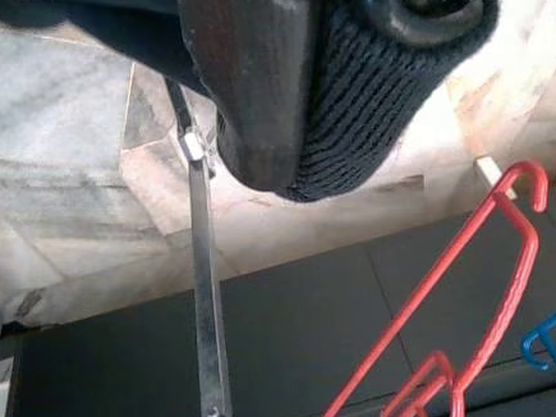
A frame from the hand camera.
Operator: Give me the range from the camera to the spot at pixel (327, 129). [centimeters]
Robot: It's 7.1 centimeters away.
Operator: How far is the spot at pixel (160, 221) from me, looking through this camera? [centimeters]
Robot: That's 108.9 centimeters.
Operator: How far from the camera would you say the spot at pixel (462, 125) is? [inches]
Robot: It's 42.2 inches away.
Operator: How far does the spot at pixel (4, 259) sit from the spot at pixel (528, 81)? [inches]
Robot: My estimate is 45.5 inches.
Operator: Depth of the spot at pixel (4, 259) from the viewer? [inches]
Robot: The camera is 42.2 inches from the spot at pixel (4, 259).
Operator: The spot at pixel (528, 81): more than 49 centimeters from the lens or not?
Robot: Yes.
